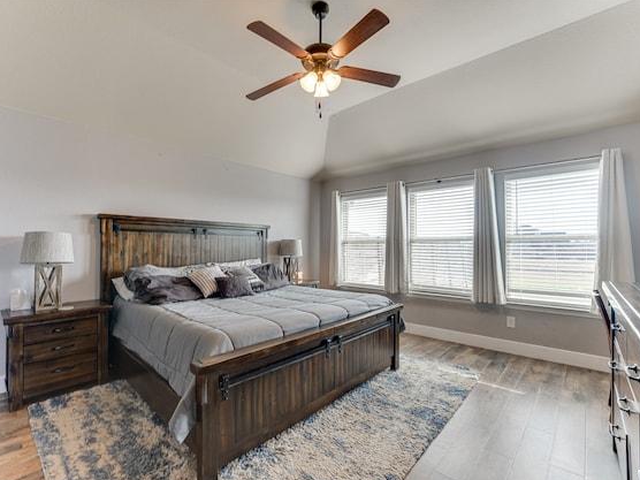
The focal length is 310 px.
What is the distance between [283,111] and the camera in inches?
152

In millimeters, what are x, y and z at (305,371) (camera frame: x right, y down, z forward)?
(-105, 934, 2186)

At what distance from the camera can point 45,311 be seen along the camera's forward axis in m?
2.52

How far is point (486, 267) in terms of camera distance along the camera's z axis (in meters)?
3.78

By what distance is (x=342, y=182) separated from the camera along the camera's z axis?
5.41 m

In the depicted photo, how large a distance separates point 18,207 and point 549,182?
537 centimetres

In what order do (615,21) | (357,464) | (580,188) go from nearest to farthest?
(357,464), (615,21), (580,188)

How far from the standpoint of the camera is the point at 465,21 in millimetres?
2377

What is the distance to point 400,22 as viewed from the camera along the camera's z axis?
2.38 meters

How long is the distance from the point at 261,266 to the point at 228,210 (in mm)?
1012

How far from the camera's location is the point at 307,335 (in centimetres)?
213

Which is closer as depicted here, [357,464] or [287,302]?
[357,464]

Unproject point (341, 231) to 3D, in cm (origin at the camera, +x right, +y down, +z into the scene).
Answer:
(36, -14, 539)

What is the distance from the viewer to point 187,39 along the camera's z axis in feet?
8.58

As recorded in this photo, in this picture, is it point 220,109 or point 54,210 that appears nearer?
point 54,210

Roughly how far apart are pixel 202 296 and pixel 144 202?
138 centimetres

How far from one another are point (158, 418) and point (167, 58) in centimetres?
299

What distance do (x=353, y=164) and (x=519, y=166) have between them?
2.25 metres

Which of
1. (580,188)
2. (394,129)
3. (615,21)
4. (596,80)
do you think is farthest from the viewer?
(394,129)

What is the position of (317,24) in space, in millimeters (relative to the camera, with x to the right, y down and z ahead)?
(-26, -1678, 2407)

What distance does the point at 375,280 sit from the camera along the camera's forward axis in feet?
16.5

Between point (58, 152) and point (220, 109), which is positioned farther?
point (220, 109)

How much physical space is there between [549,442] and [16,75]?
15.9 ft
